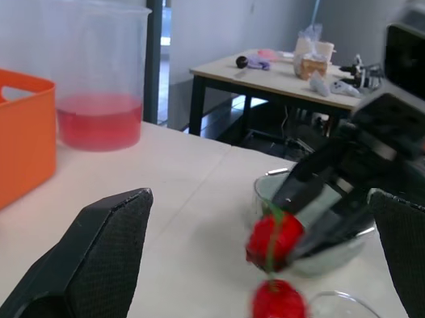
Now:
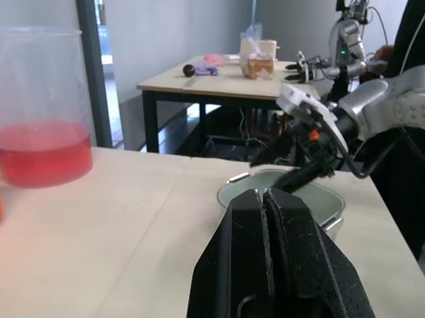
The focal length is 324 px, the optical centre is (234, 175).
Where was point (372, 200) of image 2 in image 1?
hidden
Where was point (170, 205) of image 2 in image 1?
[206, 187]
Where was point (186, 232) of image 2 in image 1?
[218, 215]
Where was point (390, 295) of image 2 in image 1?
hidden
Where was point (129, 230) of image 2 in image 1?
[166, 203]
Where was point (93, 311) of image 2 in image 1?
hidden
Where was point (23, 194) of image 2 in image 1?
[75, 154]
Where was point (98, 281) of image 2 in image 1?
hidden
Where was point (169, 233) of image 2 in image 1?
[202, 213]
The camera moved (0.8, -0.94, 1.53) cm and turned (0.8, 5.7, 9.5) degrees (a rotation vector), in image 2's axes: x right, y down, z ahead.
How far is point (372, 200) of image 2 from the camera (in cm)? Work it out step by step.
Same point in image 1: hidden, so can't triangulate
Estimated depth ~ 56.8 cm
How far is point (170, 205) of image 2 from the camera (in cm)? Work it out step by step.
Same point in image 1: (206, 187)
Lens distortion: small
With the camera's turn undone = (206, 187) rotated by (-0.8, -5.7, -9.5) degrees = (176, 199)
Shift in x = 176 - 170 = 6 px, too small to triangulate
Estimated depth ~ 54.1 cm
